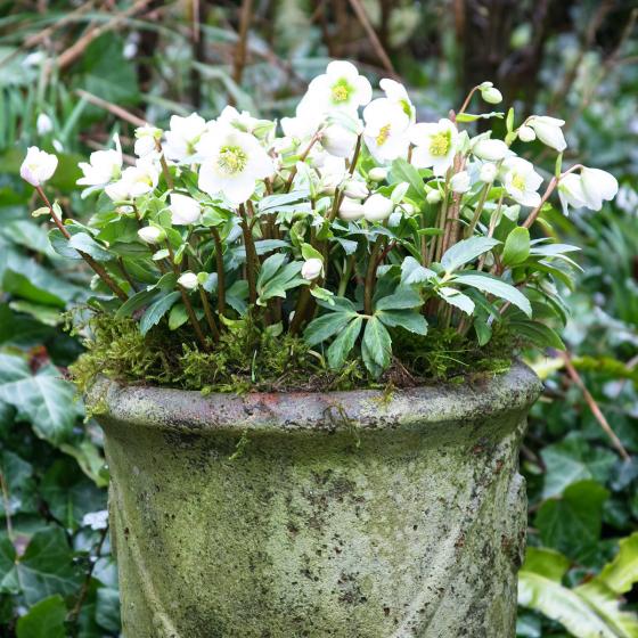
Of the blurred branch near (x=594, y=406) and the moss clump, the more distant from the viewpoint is the blurred branch.
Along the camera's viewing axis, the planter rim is 1.09 meters out.
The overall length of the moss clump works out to 0.37 meters.
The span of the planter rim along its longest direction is 0.36 meters.
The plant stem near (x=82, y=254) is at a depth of 1.18 meters.
